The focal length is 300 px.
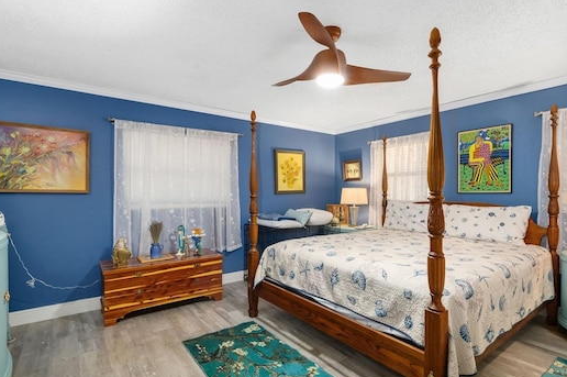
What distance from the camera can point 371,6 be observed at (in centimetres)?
187

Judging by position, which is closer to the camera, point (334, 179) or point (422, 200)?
point (422, 200)

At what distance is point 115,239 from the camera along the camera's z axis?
11.5ft

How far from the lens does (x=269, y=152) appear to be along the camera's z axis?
189 inches

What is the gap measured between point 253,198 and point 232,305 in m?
1.28

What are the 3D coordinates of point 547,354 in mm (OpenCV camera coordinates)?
(2079, 1305, 2166)

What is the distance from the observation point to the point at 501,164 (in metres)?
3.35

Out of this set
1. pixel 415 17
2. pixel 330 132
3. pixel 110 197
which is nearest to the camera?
pixel 415 17

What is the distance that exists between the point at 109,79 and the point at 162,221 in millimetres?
1603

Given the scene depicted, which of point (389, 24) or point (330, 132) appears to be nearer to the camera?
point (389, 24)

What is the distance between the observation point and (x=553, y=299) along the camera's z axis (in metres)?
2.57

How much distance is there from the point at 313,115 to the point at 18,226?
366 centimetres

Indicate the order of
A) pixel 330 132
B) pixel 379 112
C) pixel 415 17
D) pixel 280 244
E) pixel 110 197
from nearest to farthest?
pixel 415 17, pixel 280 244, pixel 110 197, pixel 379 112, pixel 330 132

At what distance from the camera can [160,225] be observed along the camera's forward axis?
3514mm

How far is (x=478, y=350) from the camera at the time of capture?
1.67m

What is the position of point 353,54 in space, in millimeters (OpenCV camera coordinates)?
(584, -1097, 2519)

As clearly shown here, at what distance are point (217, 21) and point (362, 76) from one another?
109 centimetres

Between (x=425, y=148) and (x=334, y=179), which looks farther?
(x=334, y=179)

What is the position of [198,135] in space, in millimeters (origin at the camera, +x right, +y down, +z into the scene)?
(-1086, -672, 4054)

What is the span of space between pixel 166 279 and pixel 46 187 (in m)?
1.49

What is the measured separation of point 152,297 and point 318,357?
1.88 meters

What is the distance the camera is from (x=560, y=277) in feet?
8.20

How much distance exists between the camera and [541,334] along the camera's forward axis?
2482mm
